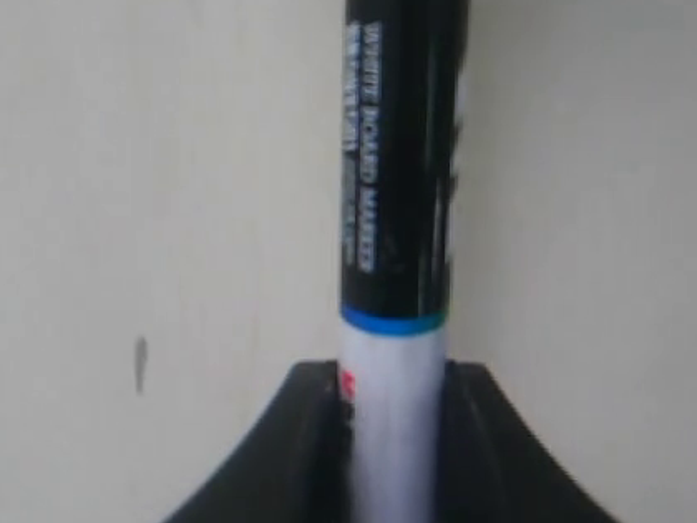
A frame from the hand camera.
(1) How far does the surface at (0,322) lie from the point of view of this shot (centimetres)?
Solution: 16.5 centimetres
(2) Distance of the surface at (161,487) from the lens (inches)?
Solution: 7.3 inches
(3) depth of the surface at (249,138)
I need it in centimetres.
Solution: 13.8 centimetres
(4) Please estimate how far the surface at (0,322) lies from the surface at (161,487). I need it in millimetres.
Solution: 51 millimetres
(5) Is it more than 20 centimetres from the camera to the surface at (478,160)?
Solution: no
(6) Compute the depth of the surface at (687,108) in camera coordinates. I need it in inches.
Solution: 5.0 inches
